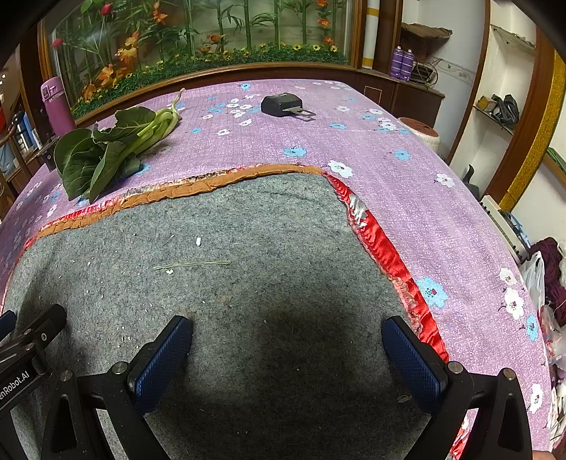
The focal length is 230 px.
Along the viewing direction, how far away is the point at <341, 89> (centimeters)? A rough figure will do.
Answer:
Around 43 centimeters.
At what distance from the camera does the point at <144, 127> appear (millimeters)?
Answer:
Depth: 225 millimeters.
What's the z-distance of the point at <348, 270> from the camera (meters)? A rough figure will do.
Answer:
Maybe 0.13 meters.
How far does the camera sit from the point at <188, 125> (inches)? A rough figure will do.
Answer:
12 inches, roughly.
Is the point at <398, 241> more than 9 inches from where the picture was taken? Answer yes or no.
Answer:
No
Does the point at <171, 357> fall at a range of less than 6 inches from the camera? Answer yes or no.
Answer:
Yes
